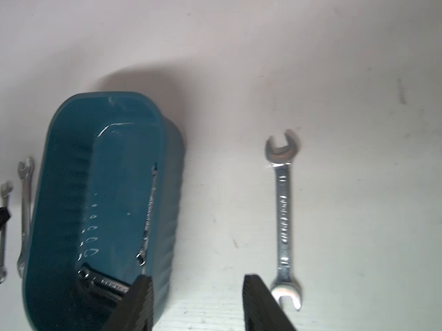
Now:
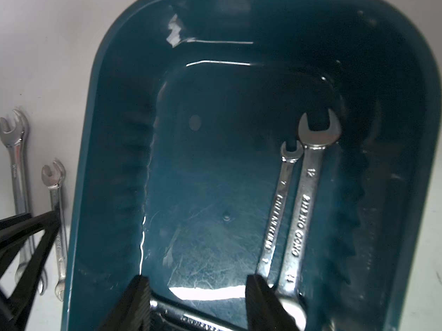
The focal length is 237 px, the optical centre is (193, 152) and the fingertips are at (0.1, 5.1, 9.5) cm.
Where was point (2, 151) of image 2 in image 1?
[18, 182]
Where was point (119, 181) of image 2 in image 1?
[64, 191]
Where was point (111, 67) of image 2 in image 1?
[56, 132]
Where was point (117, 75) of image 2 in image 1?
[60, 135]
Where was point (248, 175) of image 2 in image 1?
[137, 187]
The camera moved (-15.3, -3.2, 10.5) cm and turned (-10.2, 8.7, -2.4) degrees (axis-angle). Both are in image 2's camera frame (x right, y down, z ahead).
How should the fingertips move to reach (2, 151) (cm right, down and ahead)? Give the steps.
Same point in image 1: (18, 182)
Lens distortion: small
Corrected for the turn = (18, 182) rotated by (10.2, -8.7, 2.4) degrees = (-45, 132)
Shift in x = -45 - 2 = -47 px
Pixels from centre = -45 - 193 = -238 px
Depth = (focal length * move right - pixels from centre * move ahead) / shift = (237 * (-15.3) - (-238) * 10.5) / (-47) = (-3626.1 - (-2499)) / (-47) = -1127.1 / (-47) = 24.0 cm
Right of the camera = (x - centre x) * depth / focal length = (2 - 193) * 24.0 / 237 = -19.3 cm
Down from the camera = (y - centre y) * depth / focal length = (151 - 152) * 24.0 / 237 = -0.1 cm
From the fingertips = (right, down, depth) - fingertips = (-19.3, -0.1, 24.0) - (0.1, 5.1, 9.5) = (-19.4, -5.2, 14.5) cm
Between the fingers? no
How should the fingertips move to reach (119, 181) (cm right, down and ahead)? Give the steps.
Same point in image 1: (64, 191)
Lens distortion: small
Corrected for the turn = (64, 191) rotated by (10.2, -8.7, 2.4) degrees = (14, 143)
Shift in x = 14 - 119 = -105 px
Pixels from centre = 14 - 193 = -179 px
Depth = (focal length * move right - pixels from centre * move ahead) / shift = (237 * (-15.3) - (-179) * 10.5) / (-105) = (-3626.1 - (-1879.5)) / (-105) = -1746.6 / (-105) = 16.6 cm
Right of the camera = (x - centre x) * depth / focal length = (119 - 193) * 16.6 / 237 = -5.2 cm
Down from the camera = (y - centre y) * depth / focal length = (181 - 152) * 16.6 / 237 = 2.0 cm
From the fingertips = (right, down, depth) - fingertips = (-5.2, 2.0, 16.6) - (0.1, 5.1, 9.5) = (-5.3, -3.1, 7.1) cm
Between the fingers? no
